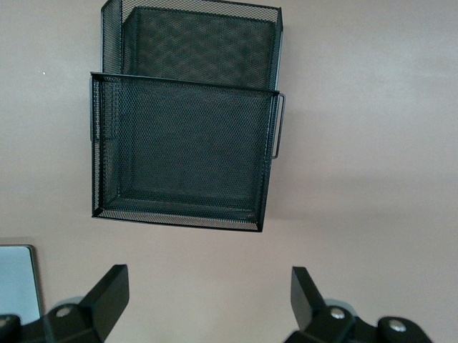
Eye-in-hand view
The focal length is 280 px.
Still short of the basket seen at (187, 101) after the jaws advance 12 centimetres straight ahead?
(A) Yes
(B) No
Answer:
A
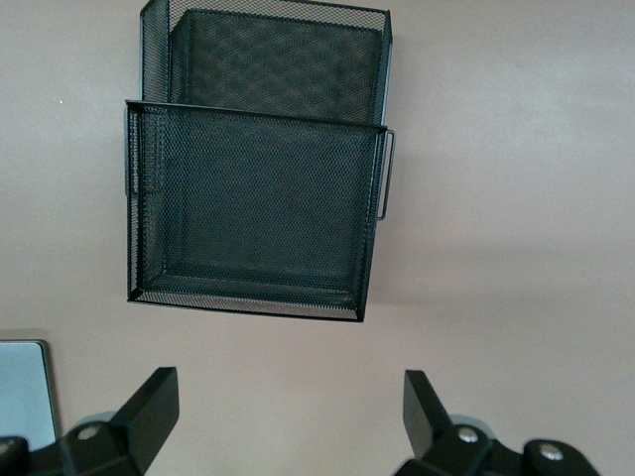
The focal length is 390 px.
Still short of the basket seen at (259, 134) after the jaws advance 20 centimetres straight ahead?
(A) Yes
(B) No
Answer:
A
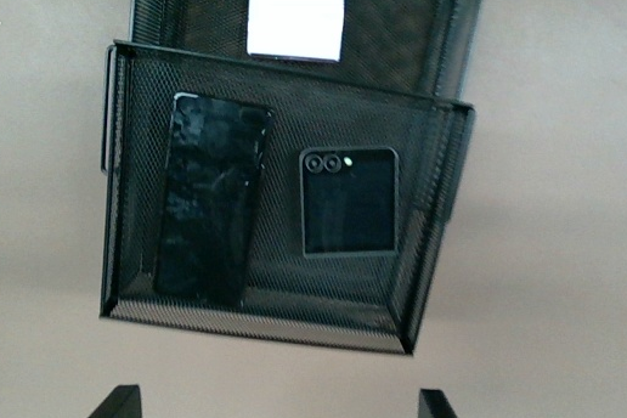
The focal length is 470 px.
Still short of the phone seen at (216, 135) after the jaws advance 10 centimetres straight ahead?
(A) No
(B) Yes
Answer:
B
